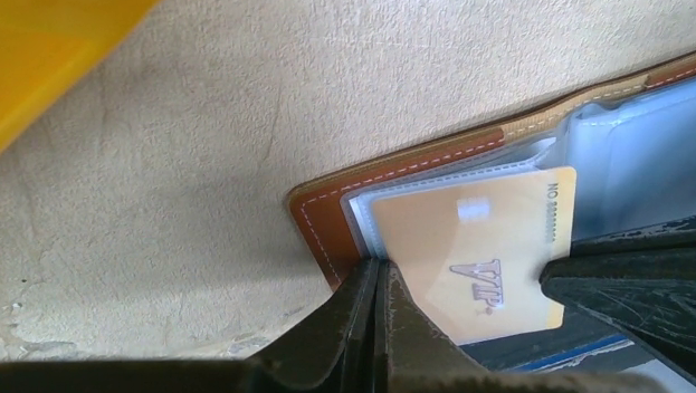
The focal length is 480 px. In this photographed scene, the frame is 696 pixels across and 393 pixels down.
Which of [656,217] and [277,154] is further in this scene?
[656,217]

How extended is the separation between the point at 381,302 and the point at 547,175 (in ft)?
0.193

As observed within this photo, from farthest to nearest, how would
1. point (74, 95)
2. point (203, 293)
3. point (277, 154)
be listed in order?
point (203, 293) → point (277, 154) → point (74, 95)

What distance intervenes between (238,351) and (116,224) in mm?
71

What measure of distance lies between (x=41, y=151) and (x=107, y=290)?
46 millimetres

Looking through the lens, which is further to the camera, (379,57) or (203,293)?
(203,293)

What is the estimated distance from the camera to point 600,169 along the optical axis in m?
0.133

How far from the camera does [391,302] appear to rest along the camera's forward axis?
0.341 feet

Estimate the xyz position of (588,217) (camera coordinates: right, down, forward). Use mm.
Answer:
(77, 7, 146)

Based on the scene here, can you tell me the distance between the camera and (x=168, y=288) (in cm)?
13.7

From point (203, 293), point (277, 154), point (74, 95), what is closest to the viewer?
point (74, 95)

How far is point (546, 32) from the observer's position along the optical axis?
107 millimetres

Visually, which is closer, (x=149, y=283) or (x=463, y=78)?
(x=463, y=78)

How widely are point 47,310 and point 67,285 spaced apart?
0.011m

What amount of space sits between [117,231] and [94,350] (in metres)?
0.051

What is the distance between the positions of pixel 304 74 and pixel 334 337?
53mm

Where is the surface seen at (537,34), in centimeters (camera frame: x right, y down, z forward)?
(4.4, -3.8, 10.6)

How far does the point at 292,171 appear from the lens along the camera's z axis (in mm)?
118

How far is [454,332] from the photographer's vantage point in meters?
0.170

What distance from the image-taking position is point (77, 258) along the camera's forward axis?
12.1cm

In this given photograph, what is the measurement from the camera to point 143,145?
104 millimetres

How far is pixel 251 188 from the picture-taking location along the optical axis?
0.119m

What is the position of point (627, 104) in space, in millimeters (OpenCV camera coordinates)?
(76, -25, 121)
